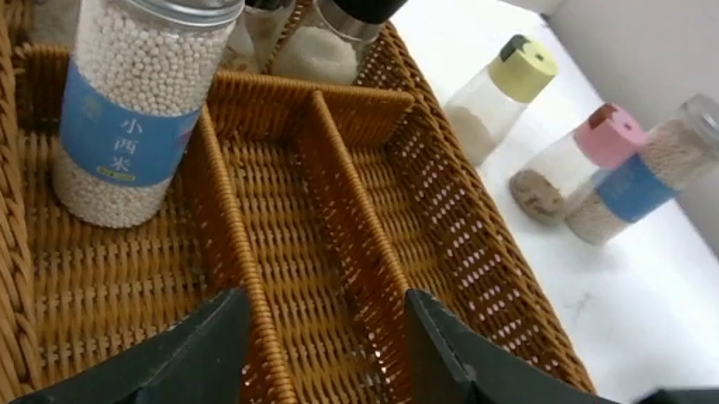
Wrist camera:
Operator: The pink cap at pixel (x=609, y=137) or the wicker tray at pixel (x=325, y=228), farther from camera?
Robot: the pink cap
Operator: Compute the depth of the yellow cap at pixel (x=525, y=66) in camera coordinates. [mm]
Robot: approximately 430 millimetres
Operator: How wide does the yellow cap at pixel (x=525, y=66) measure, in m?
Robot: approximately 0.047 metres
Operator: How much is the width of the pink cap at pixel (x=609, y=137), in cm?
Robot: approximately 5.1 centimetres
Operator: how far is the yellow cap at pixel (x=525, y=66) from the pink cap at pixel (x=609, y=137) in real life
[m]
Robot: approximately 0.089 metres
